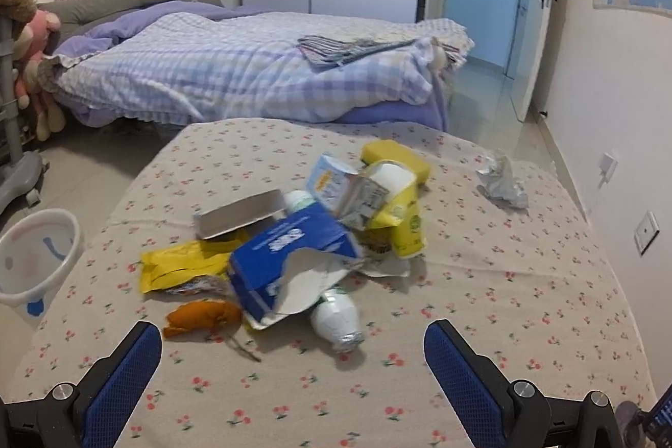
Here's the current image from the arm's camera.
Input: Find an orange wrapper and give the pixel.
Output: (202, 316)
Input: Give the depth of the crumpled tissue at (502, 181) relative to the camera. (in mm)
Output: 373 mm.
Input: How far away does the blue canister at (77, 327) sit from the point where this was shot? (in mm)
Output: No blue canister in view, so I can't say.
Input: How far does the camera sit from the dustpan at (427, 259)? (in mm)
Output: I can't see the dustpan here.
Input: Point to a purple checked quilt.
Output: (242, 73)
